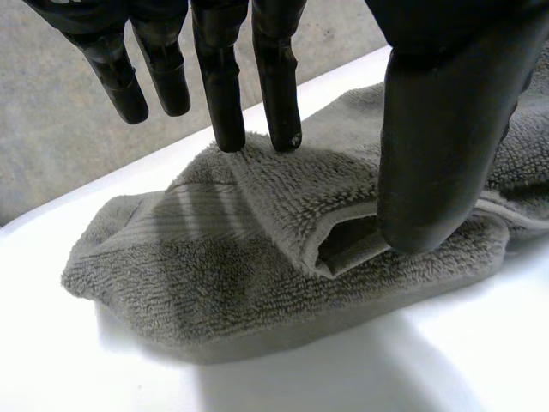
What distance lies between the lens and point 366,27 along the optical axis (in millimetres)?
760

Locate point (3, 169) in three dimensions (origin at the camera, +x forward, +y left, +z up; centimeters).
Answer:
(63.2, 51.5, 7.5)

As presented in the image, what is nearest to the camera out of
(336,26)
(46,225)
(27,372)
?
(27,372)

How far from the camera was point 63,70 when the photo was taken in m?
0.608

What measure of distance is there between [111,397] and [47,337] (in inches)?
4.31

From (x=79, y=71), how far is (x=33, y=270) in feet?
1.355

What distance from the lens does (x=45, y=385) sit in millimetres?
202

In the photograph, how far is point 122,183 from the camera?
604mm

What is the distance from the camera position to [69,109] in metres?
0.632

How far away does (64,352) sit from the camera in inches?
8.79

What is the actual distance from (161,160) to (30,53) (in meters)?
0.285

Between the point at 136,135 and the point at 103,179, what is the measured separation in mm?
112

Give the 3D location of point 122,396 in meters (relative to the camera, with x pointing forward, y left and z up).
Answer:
(0.174, 0.080, -0.098)

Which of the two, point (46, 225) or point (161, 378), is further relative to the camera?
point (46, 225)

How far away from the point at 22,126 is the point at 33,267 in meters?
0.372

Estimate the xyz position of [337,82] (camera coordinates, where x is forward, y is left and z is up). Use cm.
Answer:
(61.9, -11.4, 23.2)

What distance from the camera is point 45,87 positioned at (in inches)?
23.94

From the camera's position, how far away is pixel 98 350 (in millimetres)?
211

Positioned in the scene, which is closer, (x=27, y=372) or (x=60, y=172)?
(x=27, y=372)

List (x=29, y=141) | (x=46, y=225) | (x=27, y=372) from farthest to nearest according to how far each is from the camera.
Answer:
(x=29, y=141), (x=46, y=225), (x=27, y=372)

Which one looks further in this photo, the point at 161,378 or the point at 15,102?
the point at 15,102

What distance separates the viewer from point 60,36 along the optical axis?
1.933 ft
